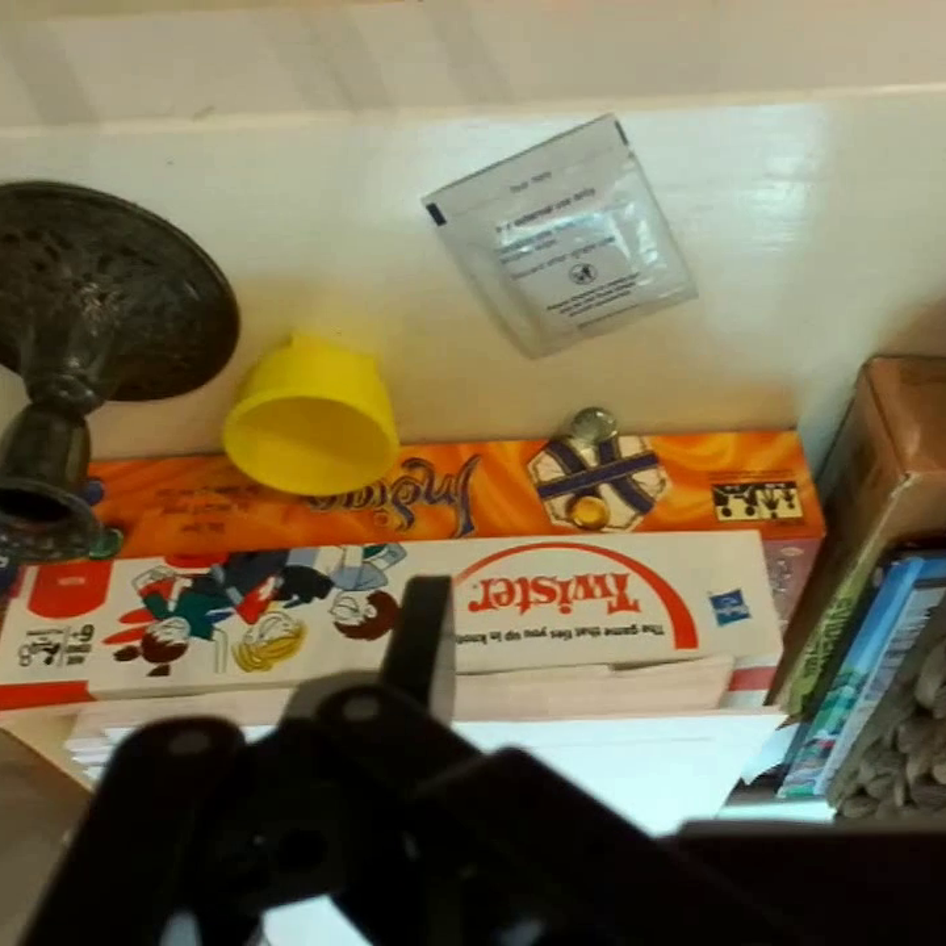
Query: 3 cm wide hole, the yellow cup pass or not
Result: Nope
Query: I need the width of the wipe packet. In centimeters, please.
Result: 6 cm
Query: For my depth test, please say which of the yellow cup and the dark metal candlestick is the farther object.
Result: The yellow cup
